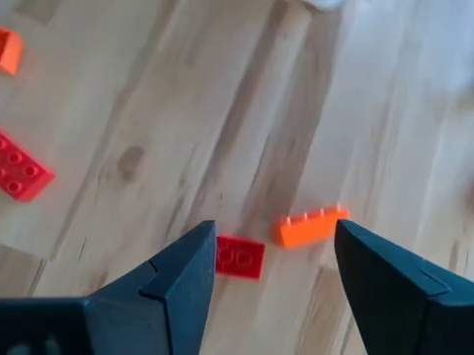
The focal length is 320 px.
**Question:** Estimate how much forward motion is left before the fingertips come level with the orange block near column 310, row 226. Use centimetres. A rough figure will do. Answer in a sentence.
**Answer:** Projected onto the approach axis, the distance from the fingertips to the orange block near column 310, row 226 comes to 15 centimetres.

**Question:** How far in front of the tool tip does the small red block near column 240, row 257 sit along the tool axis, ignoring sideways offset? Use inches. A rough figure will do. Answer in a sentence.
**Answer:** In the pointing direction, the distance still to close between the jaws and the small red block near column 240, row 257 is 6 inches.

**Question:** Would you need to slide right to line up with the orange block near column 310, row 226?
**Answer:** yes

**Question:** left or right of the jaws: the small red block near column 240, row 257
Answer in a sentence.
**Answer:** The small red block near column 240, row 257 is positioned to the gripper's left.

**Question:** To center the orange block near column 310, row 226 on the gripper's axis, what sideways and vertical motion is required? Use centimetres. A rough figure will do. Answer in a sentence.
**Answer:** In the gripper's own frame, pointing the fingers straight at the orange block near column 310, row 226 calls for a shift of 4 centimetres right and 8 centimetres down.

